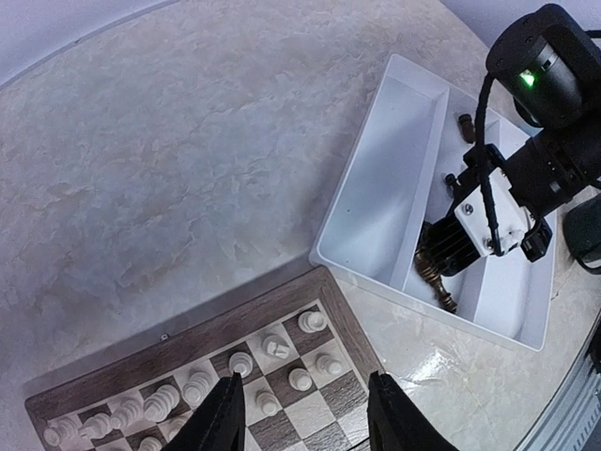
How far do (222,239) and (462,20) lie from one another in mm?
621

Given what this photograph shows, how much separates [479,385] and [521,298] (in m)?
0.113

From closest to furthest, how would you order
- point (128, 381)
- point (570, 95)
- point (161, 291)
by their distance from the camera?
1. point (570, 95)
2. point (128, 381)
3. point (161, 291)

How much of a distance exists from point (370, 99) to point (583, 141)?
0.244 m

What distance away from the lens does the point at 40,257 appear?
0.239m

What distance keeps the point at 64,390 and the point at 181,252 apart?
0.156 m

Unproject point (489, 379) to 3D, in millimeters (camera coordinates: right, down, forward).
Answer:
(196, 160, 283)

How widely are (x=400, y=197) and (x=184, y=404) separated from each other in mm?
269

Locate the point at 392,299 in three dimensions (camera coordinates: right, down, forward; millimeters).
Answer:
(80, 64, 278)

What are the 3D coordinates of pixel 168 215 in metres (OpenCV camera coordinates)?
(-0.117, -0.009, 0.276)

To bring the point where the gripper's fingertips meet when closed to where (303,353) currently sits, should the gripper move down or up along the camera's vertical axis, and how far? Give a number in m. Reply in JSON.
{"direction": "down", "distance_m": 0.045}

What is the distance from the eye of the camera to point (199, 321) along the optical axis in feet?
0.834

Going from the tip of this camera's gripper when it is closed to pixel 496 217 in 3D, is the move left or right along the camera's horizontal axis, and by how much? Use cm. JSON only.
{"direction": "right", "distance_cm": 11.4}

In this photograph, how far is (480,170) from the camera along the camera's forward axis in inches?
7.15

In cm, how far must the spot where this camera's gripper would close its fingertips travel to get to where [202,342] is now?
15.6

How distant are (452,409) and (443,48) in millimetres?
485

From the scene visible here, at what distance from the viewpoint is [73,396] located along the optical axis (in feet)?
0.627

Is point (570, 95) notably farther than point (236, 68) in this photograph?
No

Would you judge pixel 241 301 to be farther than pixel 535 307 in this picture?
No

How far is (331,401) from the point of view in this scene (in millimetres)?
229

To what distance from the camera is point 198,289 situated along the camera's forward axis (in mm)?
262

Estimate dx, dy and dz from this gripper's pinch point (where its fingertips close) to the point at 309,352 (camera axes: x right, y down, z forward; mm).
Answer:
(5, 45, 144)

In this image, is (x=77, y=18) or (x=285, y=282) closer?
(x=285, y=282)

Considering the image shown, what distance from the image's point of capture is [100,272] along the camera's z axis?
24.9 cm

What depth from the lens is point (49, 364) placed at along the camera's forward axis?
0.213m

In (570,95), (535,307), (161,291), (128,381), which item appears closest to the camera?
(570,95)

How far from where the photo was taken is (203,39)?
346 millimetres
